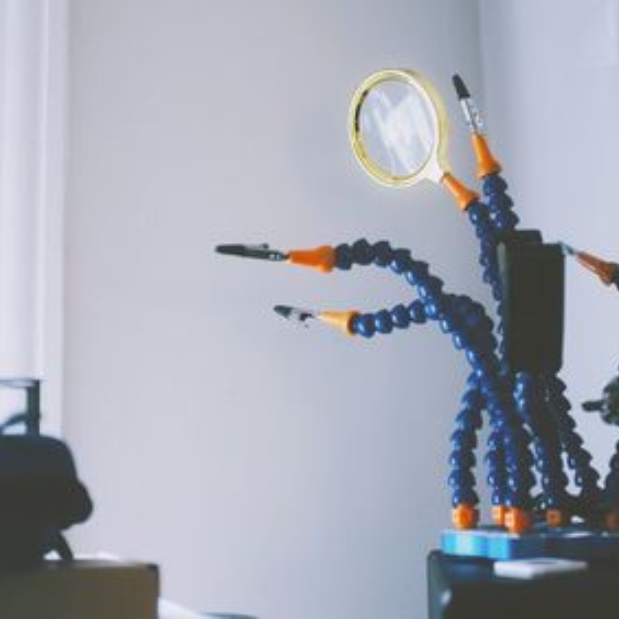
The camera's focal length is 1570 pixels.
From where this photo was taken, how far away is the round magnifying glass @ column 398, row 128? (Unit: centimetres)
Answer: Roughly 98.0 cm from the viewpoint.
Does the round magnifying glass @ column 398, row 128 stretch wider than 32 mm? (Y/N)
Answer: Y
